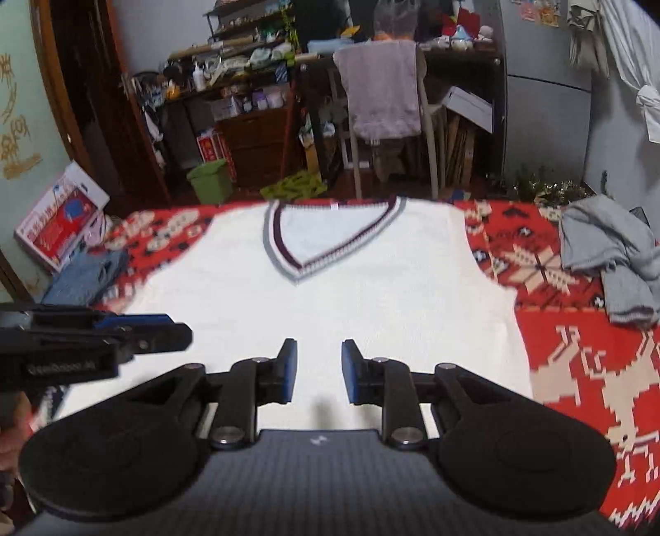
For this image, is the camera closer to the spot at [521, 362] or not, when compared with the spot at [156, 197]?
yes
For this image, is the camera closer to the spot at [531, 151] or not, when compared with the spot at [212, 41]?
yes
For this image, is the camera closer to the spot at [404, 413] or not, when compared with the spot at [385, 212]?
yes
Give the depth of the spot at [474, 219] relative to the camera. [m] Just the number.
0.374
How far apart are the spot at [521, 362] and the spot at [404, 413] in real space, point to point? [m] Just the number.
0.197
